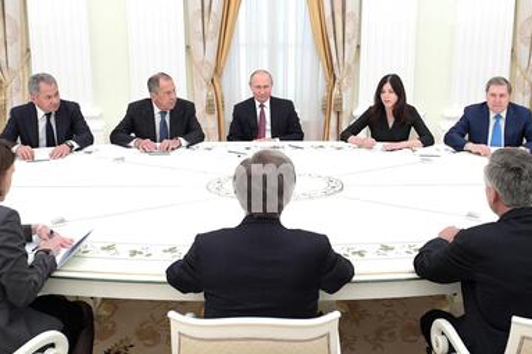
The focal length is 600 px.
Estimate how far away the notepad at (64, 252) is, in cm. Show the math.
Edges: (26, 245), (89, 236)
Real size ≈ 23.5 cm
Size in the image = sqrt((89 - 26)^2 + (245 - 236)^2) = 64 px
Depth = focal length * real size / size in the image = 600 * 23.5 / 64 = 220.3 cm
